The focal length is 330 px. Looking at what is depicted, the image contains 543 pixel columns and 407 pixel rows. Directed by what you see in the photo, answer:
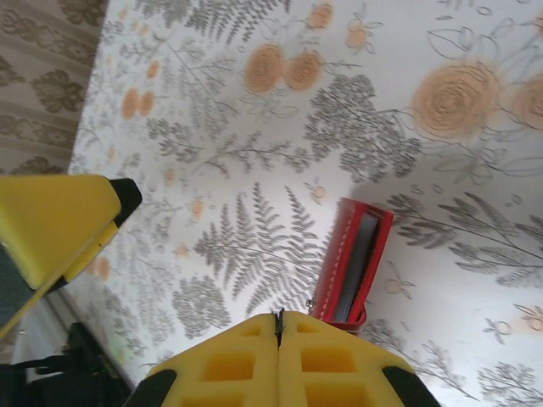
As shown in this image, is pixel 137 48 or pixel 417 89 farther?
pixel 137 48

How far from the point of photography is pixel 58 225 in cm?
10.0

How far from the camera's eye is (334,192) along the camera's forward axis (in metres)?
0.212

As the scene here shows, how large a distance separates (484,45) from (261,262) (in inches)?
7.34

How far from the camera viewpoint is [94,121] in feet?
1.513

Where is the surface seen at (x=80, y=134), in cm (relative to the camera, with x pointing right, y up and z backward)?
(-28.9, 10.3, -49.0)

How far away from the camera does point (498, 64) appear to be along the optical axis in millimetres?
162

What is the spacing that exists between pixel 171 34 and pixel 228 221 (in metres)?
0.230

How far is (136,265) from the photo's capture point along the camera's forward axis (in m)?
0.351

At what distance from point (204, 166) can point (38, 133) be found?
0.384 m

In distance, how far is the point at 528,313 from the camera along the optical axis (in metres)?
0.145

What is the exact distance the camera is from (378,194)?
194 millimetres

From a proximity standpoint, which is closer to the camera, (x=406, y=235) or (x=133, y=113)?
(x=406, y=235)

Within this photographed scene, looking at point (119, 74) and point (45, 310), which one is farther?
point (45, 310)

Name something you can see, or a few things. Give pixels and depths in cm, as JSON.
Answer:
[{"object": "card holder", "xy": [356, 263], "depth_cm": 16.9}]

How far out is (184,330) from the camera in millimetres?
290

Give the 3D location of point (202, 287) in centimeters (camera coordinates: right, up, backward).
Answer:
(-6.1, -7.2, -28.1)

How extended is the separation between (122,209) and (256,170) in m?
0.105
